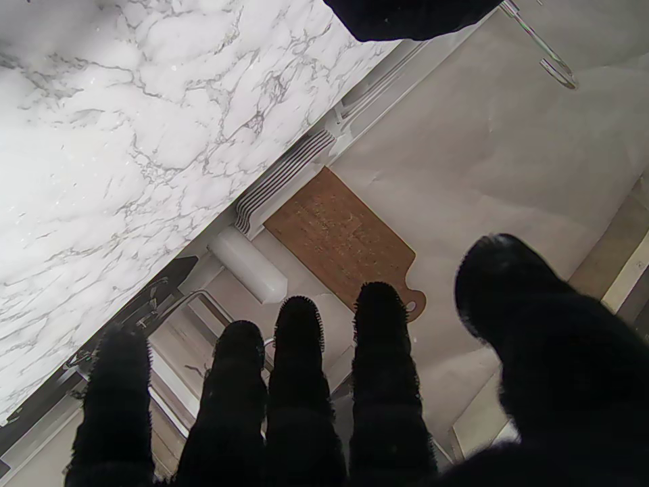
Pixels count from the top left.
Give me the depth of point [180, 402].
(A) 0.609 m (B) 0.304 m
(A) 0.609 m
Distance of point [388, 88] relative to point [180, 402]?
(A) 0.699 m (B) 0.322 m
(A) 0.699 m
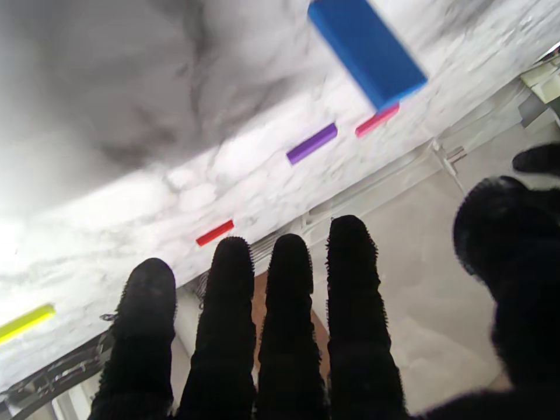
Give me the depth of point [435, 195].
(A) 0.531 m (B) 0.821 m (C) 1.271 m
(B) 0.821 m
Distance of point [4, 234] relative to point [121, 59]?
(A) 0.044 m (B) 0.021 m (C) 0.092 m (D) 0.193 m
(C) 0.092 m
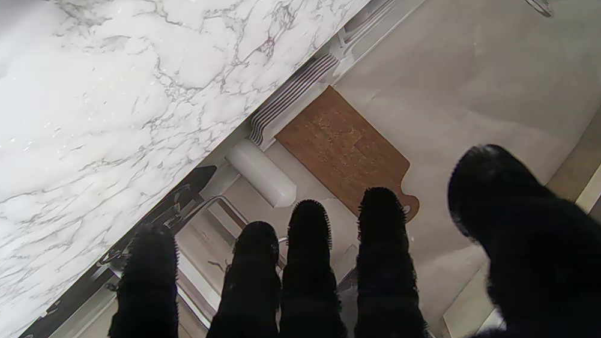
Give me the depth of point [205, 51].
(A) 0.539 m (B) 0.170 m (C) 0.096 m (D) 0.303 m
(D) 0.303 m
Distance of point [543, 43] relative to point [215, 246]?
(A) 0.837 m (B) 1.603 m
(A) 0.837 m
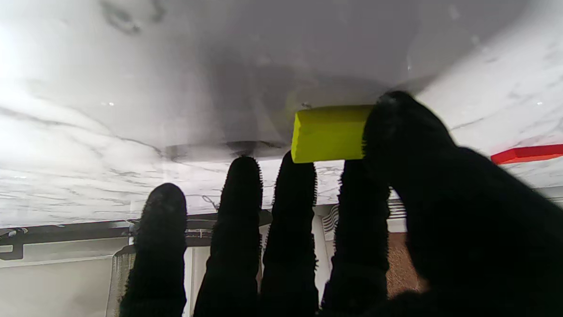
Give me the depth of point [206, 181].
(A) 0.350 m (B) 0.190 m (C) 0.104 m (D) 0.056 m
(B) 0.190 m
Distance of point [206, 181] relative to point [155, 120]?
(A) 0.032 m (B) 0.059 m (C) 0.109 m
(C) 0.109 m
